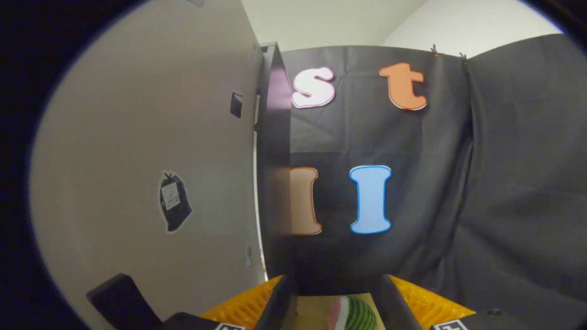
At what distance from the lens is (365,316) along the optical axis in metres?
0.453

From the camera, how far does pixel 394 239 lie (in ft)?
2.391

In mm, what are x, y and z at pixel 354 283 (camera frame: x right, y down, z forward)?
(258, 620, 772)

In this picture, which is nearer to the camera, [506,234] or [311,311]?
[506,234]

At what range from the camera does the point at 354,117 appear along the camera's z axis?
800 mm

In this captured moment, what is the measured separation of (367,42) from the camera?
2.694 ft

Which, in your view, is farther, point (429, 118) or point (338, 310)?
point (429, 118)

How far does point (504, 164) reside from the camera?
1.518 feet

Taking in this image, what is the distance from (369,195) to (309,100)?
52.0cm

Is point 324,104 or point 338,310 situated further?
point 324,104

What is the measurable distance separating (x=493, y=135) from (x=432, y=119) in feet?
0.898

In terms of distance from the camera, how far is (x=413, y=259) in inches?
27.76

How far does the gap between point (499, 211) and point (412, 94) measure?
2.113 feet

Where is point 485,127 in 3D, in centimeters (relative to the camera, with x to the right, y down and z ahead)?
(74.3, -22.2, 56.7)

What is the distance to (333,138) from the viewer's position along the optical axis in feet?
2.698

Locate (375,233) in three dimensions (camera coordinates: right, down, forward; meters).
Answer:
(0.329, 0.318, 0.760)

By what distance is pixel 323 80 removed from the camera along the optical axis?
844 mm

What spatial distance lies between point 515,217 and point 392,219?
508mm

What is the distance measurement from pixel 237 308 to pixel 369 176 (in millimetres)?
763

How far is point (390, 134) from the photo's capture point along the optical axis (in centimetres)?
75.7

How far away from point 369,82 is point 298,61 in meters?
0.352
